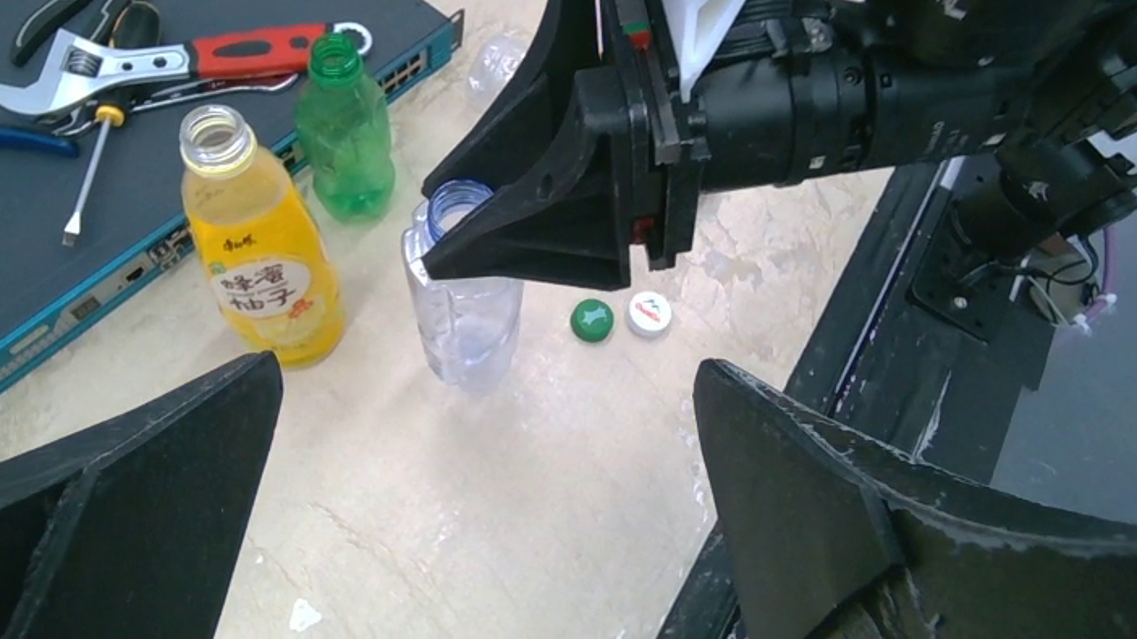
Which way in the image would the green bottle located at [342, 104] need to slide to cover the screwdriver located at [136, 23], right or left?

Left.

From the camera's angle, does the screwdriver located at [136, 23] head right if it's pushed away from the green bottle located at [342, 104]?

No.

